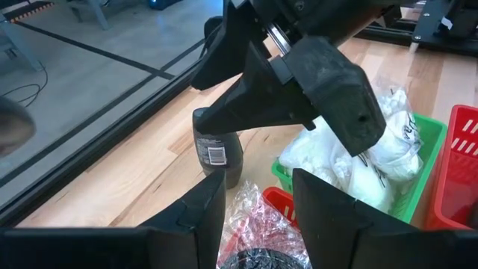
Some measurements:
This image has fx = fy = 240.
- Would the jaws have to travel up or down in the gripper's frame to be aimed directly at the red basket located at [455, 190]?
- Down
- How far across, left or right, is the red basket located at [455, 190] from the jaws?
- 21.4 cm right
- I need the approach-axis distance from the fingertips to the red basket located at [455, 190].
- Approximately 12.0 cm
